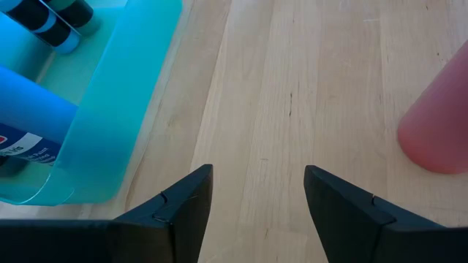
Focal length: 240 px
Moving straight along its axis, the tool tip reaches the level of the pink bottle after 2 cm.
You point straight at the pink bottle after moving 9 cm right and 2 cm up.
